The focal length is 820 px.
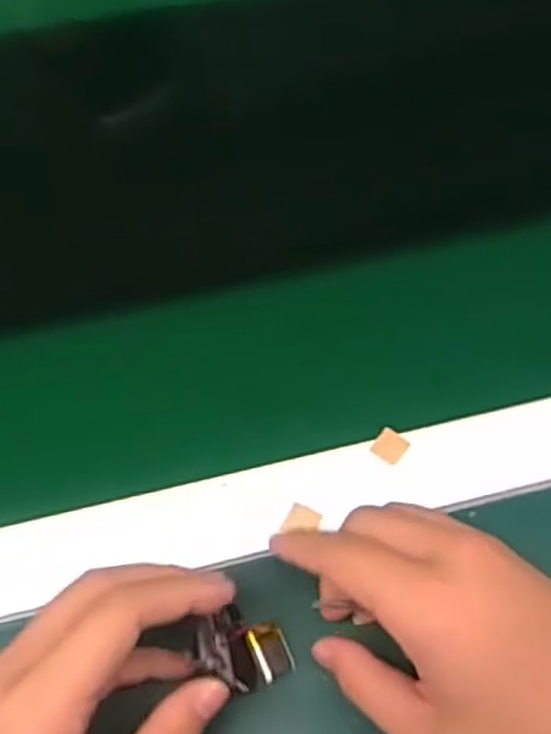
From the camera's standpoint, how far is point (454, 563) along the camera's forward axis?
275 mm

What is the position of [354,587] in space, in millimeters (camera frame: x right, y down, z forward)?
(29, 79, 284)

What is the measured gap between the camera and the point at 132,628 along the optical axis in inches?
10.78

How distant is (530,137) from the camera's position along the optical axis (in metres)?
0.92

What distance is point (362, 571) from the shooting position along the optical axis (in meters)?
0.29

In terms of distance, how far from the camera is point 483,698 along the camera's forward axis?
262mm

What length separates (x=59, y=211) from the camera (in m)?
0.71

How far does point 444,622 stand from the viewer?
266mm

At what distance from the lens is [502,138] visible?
0.93 metres

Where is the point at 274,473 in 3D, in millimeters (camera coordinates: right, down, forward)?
(1, 50, 374)

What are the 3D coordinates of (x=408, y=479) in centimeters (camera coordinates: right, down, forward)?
(6.2, 5.3, 36.6)

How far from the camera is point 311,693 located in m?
0.33
